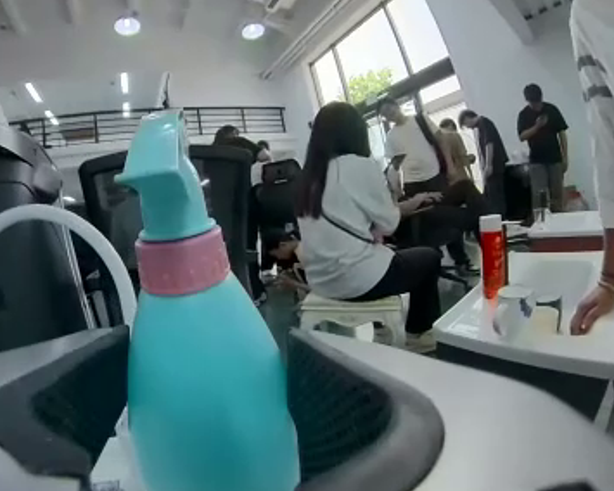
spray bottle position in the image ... <208, 400>
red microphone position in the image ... not in this picture
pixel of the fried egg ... no fried egg visible
